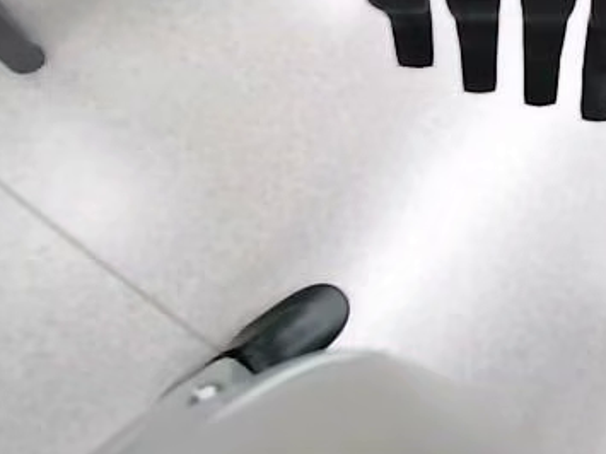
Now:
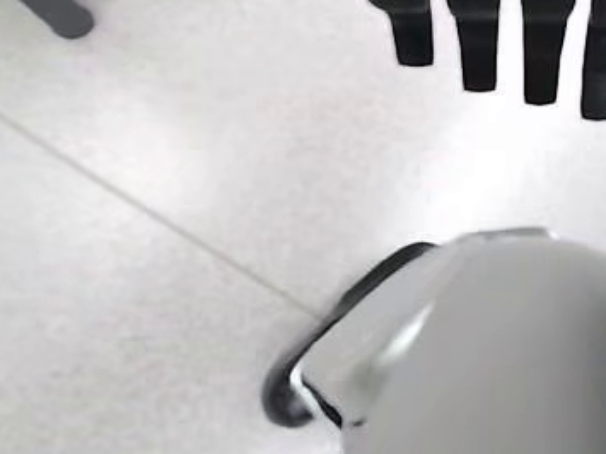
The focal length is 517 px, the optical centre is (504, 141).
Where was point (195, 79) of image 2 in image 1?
[131, 118]
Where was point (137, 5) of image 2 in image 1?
[87, 48]
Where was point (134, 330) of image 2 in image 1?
[37, 347]
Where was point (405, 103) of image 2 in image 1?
[327, 153]
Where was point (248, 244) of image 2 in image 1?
[158, 275]
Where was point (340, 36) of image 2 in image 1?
[274, 89]
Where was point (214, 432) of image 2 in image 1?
[99, 451]
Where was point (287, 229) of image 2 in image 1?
[197, 263]
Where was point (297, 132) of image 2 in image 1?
[221, 173]
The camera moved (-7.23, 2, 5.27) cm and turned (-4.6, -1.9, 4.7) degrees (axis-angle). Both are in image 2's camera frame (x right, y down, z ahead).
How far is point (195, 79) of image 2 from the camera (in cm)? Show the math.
In image 1: (131, 118)
Lens distortion: small
Corrected for the turn = (131, 118) rotated by (4.6, 1.9, -4.7) degrees = (153, 107)
Shift in x = 153 − 195 = -42 px
Pixels from centre = 153 − 504 = -351 px
Depth = (focal length × move right − pixels from centre × move ahead) / shift = (517 × (-7.23) − (-351) × 5.27) / (-42) = (-3737.91 − (-1849.77)) / (-42) = -1888.14 / (-42) = 45.0 cm
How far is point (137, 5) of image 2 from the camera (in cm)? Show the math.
In image 1: (87, 48)
Lens distortion: small
Corrected for the turn = (87, 48) rotated by (4.6, 1.9, -4.7) degrees = (101, 41)
Shift in x = 101 − 137 = -36 px
Pixels from centre = 101 − 504 = -403 px
Depth = (focal length × move right − pixels from centre × move ahead) / shift = (517 × (-7.23) − (-403) × 5.27) / (-36) = (-3737.91 − (-2123.81)) / (-36) = -1614.1 / (-36) = 44.8 cm
